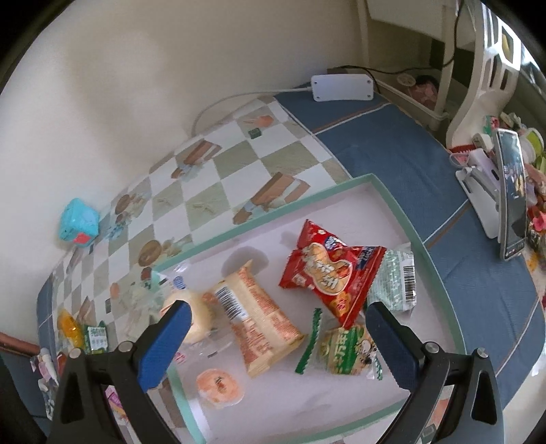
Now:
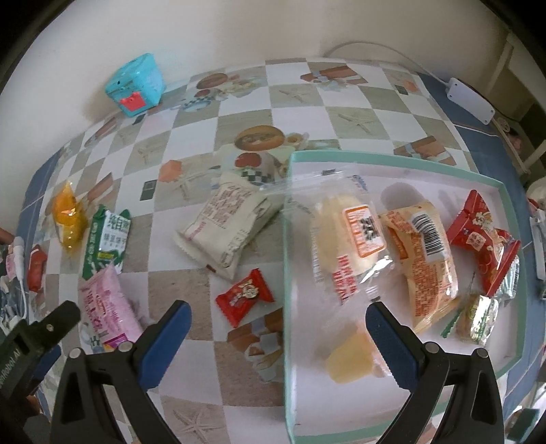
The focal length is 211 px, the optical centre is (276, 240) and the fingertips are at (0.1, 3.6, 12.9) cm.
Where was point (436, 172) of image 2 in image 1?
[262, 224]
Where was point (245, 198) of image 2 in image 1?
[143, 306]
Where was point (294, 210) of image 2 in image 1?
[154, 312]
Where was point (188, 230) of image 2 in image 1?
[125, 331]
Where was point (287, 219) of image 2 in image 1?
[155, 317]
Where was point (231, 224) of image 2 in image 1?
[140, 323]
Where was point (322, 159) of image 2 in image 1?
[171, 264]
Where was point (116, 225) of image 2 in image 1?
[97, 333]
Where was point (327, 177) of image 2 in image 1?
[161, 286]
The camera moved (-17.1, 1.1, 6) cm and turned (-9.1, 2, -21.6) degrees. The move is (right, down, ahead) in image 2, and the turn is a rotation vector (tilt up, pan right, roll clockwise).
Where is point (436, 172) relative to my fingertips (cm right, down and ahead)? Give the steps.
Match in image 1: (262, 224)
Lens distortion: too large to triangulate
Estimated depth: about 16.3 cm
Right of the camera: about 16.6 cm
Down from the camera: about -7.0 cm
From the fingertips = (right, down, depth) - fingertips = (16.6, -7.0, 16.3) - (0.1, 3.6, 12.9) = (16.5, -10.6, 3.4) cm
Would closing now pinch that exact spot? no
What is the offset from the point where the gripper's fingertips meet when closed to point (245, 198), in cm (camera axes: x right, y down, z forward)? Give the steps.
Match in image 1: (143, 306)
Lens distortion: too large to triangulate
Estimated depth: about 16.6 cm
Right of the camera = (x - centre x) * depth / focal length = (245 - 276) * 16.6 / 211 = -2.4 cm
Down from the camera = (y - centre y) * depth / focal length = (198 - 240) * 16.6 / 211 = -3.3 cm
From the fingertips = (right, down, depth) - fingertips = (-2.4, -3.3, 16.6) - (0.1, 3.6, 12.9) = (-2.5, -6.9, 3.7) cm
Would closing now pinch that exact spot? no
